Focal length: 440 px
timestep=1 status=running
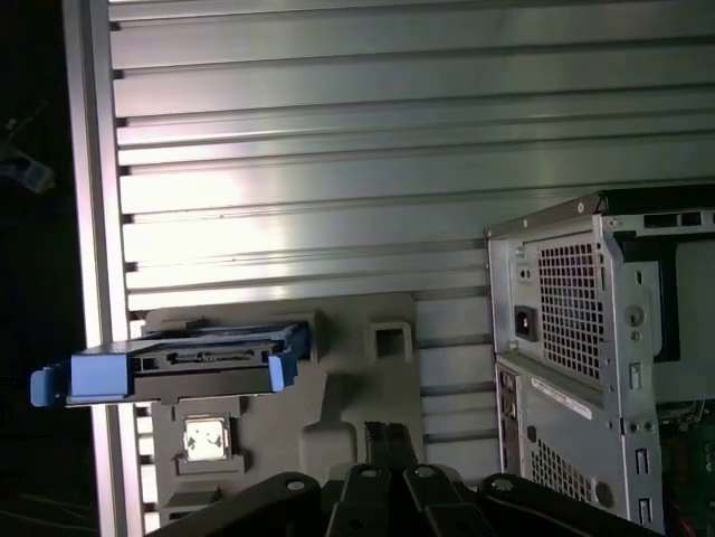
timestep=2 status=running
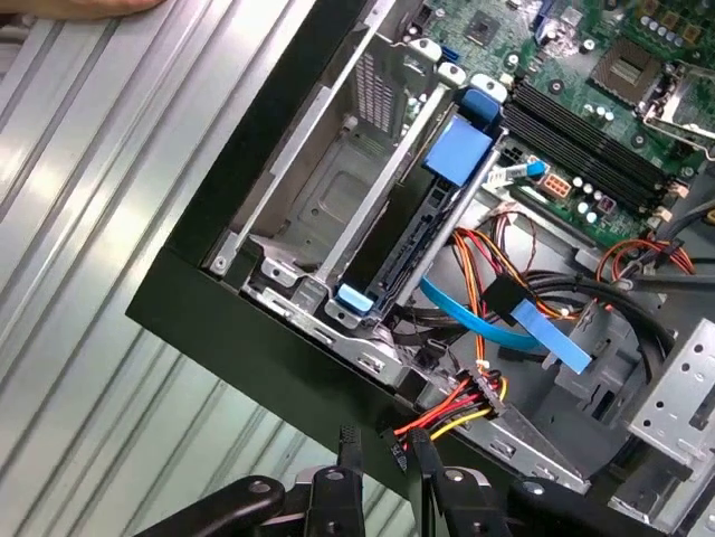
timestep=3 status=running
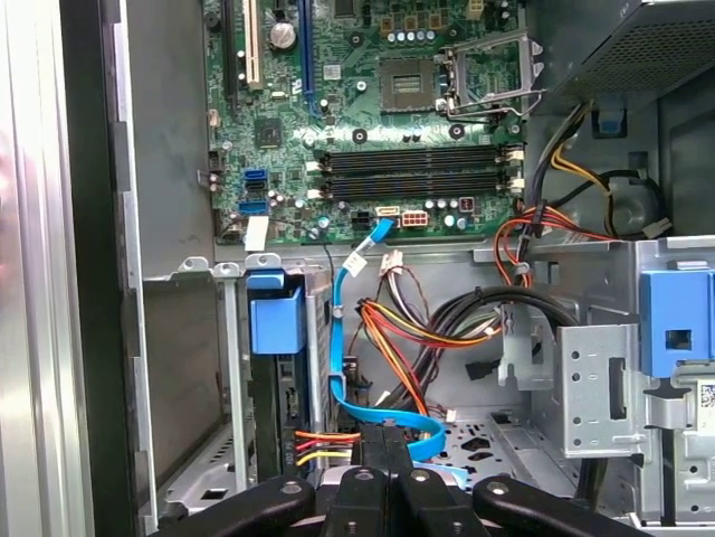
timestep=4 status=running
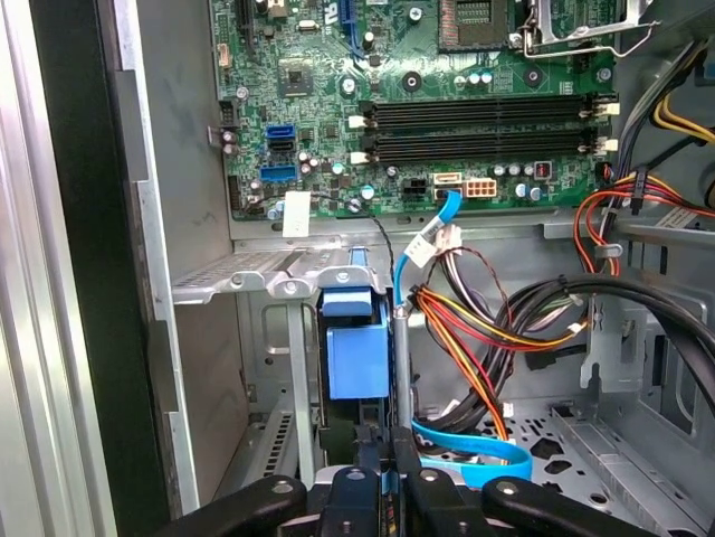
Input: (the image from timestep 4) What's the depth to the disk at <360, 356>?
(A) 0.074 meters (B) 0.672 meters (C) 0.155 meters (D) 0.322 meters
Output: C
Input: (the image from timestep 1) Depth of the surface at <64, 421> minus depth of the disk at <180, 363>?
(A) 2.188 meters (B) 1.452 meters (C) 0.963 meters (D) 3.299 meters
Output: C
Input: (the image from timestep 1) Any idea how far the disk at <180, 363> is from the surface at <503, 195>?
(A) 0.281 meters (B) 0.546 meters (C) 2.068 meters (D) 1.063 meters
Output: A
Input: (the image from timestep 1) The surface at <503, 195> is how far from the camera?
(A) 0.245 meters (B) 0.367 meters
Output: B
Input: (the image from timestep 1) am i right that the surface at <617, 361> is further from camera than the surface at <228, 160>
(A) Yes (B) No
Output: B
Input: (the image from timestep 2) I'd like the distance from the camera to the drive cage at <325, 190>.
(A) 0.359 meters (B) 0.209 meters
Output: A
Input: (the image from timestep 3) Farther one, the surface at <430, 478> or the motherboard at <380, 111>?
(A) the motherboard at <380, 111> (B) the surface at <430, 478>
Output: A
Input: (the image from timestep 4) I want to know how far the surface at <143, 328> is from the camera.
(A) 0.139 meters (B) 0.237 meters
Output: A
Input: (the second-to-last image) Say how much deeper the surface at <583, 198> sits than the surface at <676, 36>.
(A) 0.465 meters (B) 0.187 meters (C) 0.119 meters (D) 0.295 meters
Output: C
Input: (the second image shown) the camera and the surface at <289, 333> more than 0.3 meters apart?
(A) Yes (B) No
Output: B
